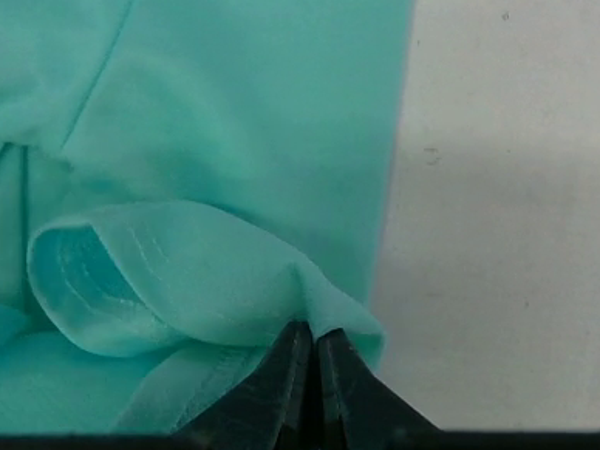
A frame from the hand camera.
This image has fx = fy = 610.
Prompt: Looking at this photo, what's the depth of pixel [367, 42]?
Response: about 20.2 centimetres

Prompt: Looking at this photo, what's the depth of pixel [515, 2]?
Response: about 20.4 centimetres

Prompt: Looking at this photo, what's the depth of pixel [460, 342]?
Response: about 21.2 centimetres

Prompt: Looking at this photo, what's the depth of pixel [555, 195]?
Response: about 20.8 centimetres

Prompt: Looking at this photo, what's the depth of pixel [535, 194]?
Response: about 20.8 centimetres

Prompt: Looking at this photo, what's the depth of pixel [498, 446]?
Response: about 3.2 centimetres

